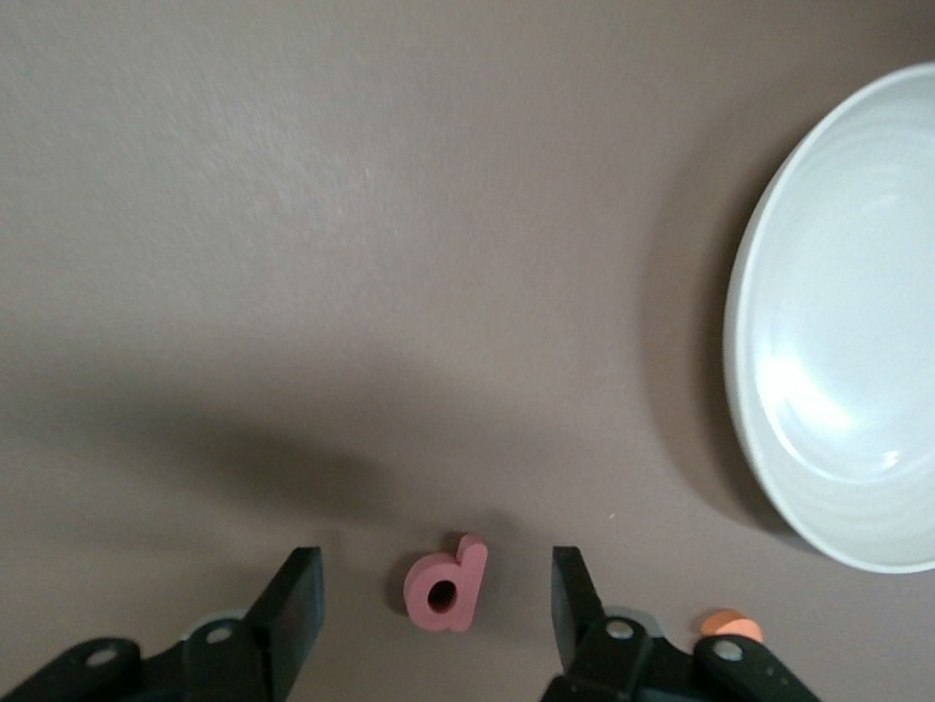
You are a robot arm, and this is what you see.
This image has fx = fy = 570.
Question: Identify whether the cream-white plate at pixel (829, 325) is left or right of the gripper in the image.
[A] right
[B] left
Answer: [A]

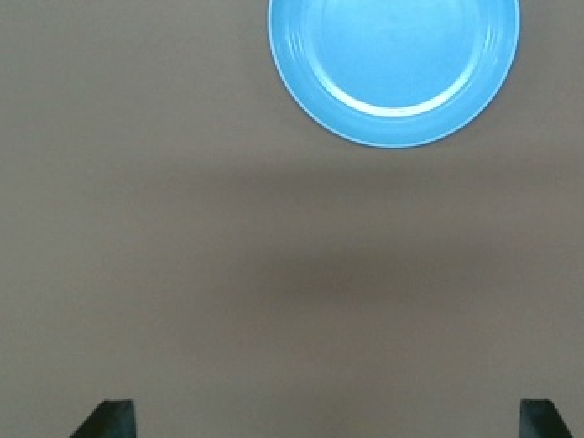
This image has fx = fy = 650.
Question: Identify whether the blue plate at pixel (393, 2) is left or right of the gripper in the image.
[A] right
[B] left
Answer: [A]

